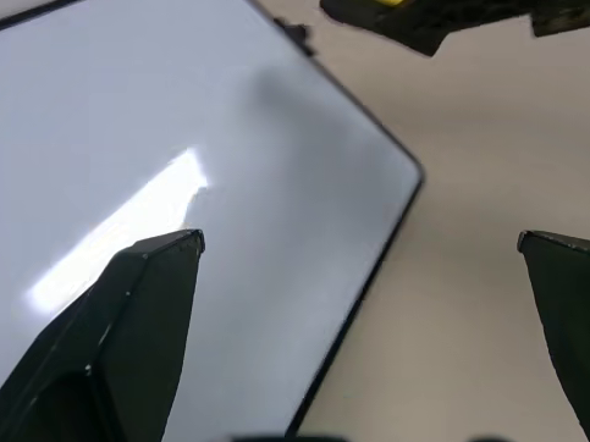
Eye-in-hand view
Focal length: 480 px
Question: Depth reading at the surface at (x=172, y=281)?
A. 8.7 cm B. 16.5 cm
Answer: A

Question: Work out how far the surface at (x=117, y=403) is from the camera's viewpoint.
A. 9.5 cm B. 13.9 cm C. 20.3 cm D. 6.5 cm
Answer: D

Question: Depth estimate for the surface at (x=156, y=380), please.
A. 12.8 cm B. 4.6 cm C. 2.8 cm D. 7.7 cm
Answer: D

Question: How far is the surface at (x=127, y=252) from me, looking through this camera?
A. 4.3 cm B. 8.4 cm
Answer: B

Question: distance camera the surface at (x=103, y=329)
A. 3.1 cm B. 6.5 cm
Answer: B

